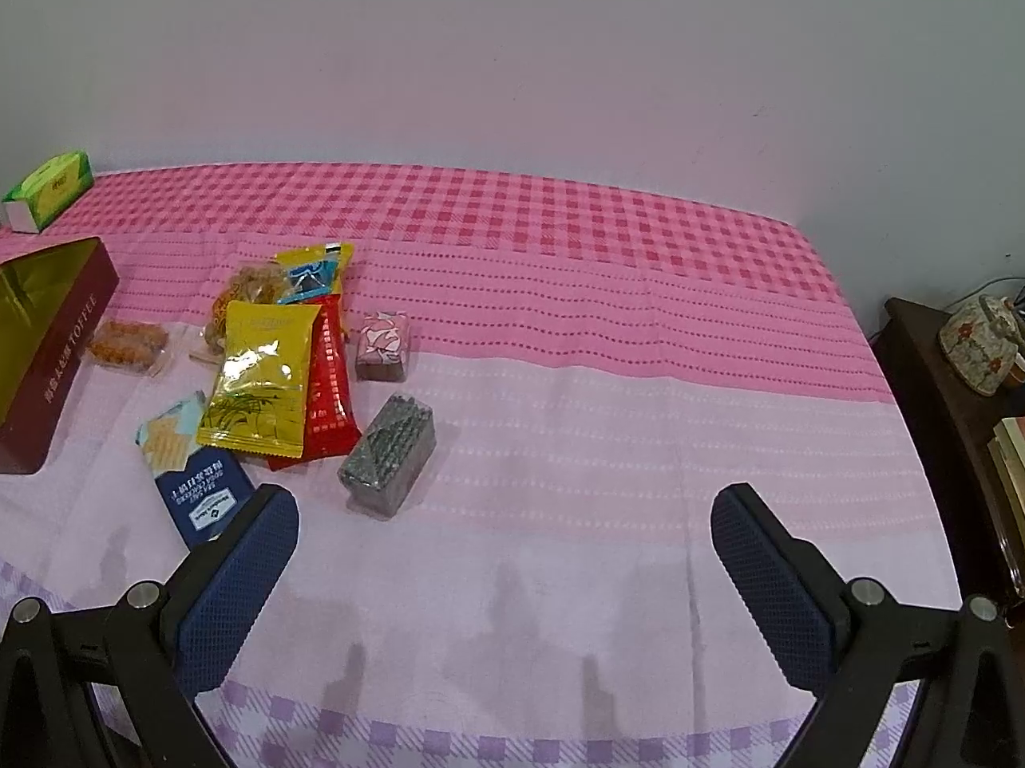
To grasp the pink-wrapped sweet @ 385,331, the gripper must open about 3.5 centimetres.
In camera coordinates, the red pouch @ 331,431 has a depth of 27.7 centimetres.
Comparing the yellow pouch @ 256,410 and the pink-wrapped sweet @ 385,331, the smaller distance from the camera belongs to the yellow pouch.
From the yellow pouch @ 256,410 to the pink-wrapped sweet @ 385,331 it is 10.3 centimetres.
